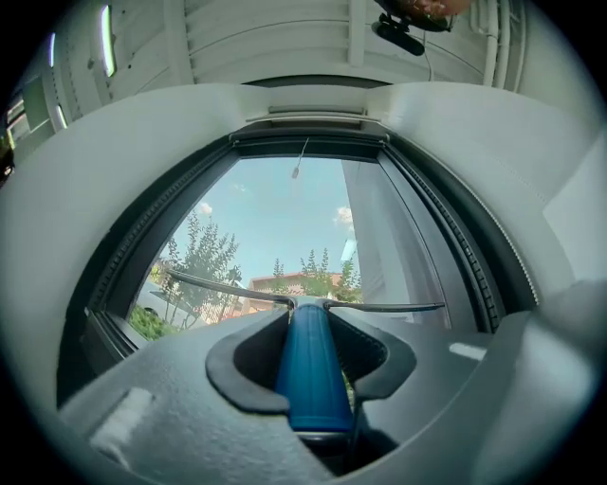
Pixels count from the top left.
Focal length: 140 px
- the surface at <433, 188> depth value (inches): 10
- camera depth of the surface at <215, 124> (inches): 17
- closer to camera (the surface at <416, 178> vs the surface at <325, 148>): surface at <416, 178>
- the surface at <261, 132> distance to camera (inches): 20
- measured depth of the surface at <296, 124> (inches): 39
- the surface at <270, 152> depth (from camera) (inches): 23
